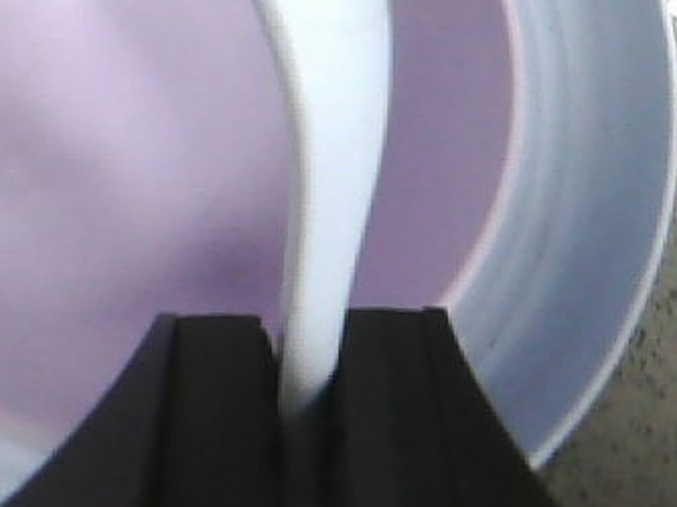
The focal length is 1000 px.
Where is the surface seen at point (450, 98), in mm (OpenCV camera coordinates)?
(22, -30, 196)

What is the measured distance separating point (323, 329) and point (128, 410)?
0.82 inches

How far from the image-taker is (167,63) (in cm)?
22.3

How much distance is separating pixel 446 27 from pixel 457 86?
0.012 metres

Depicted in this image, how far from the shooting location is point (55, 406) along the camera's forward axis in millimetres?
174

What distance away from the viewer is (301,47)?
0.335 ft

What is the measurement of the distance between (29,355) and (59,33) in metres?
0.073

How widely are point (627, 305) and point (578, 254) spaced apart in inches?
0.72

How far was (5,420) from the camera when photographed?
164mm

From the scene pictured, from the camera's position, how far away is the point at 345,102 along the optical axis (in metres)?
0.105

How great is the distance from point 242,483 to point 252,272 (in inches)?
5.51

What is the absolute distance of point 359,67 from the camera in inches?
4.15

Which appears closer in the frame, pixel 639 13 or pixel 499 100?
pixel 499 100

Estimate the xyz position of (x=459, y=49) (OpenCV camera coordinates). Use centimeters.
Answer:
(2.4, -4.0, 19.4)

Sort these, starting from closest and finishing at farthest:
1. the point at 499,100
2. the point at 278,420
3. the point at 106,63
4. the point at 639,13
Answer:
1. the point at 278,420
2. the point at 499,100
3. the point at 106,63
4. the point at 639,13

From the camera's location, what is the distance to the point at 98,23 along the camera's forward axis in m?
0.219

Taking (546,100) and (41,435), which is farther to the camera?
(546,100)

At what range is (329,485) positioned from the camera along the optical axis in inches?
3.41

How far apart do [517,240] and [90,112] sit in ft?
0.341

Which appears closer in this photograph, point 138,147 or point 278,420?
point 278,420

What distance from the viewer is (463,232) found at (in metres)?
0.185

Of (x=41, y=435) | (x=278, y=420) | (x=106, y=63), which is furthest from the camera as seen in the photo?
(x=106, y=63)

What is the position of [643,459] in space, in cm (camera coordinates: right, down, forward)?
(7.5, 5.0, 26.2)
